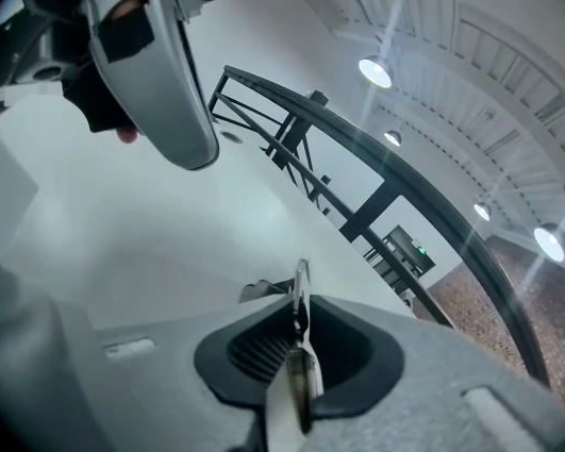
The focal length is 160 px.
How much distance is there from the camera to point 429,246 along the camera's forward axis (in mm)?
4129

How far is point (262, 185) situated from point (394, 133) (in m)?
4.819

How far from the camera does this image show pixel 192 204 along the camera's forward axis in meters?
0.219

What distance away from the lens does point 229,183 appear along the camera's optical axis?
303 millimetres

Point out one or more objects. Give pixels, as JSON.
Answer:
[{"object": "clip", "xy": [299, 298]}]

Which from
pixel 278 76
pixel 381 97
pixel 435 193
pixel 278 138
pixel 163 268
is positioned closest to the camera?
pixel 163 268

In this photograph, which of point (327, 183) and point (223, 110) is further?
point (327, 183)

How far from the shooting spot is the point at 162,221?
0.174m

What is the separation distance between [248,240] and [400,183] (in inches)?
15.57

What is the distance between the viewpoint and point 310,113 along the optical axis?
475 millimetres

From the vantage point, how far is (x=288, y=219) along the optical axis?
12.65 inches

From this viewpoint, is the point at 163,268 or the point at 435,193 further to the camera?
the point at 435,193

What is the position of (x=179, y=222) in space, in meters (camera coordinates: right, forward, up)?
(-0.130, 0.189, 0.003)

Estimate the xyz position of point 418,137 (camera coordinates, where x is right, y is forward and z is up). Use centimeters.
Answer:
(441.4, 373.4, 290.3)

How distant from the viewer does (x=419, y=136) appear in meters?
3.698

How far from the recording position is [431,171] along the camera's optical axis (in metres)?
3.710

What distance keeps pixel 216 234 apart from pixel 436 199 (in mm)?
455

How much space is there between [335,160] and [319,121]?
18.955ft
